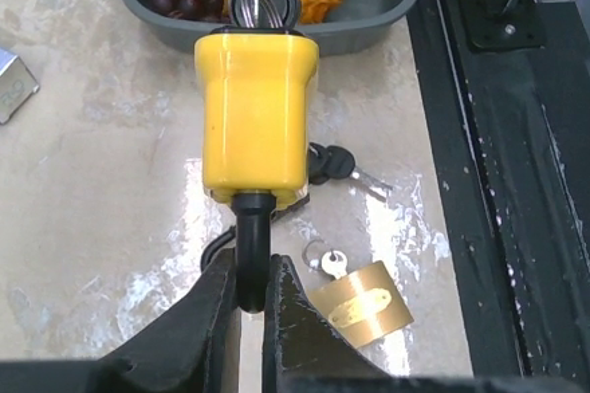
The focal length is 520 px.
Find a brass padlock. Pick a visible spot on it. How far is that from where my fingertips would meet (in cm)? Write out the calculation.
Where the fingertips would meet: at (255, 269), depth ~ 14.8 cm
Brass padlock: at (361, 305), depth ~ 37.2 cm
Forward = object depth - fingertip depth = 37.2 - 14.8 = 22.4 cm
Right of the fingertips ~ 6.3 cm
Down from the fingertips ~ 6.3 cm
Total distance = sqrt(forward**2 + right**2 + down**2) = sqrt(22.4**2 + 6.3**2 + 6.3**2) = 24.1 cm
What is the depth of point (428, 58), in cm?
48.0
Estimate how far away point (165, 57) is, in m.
0.469
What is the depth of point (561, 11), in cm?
49.2
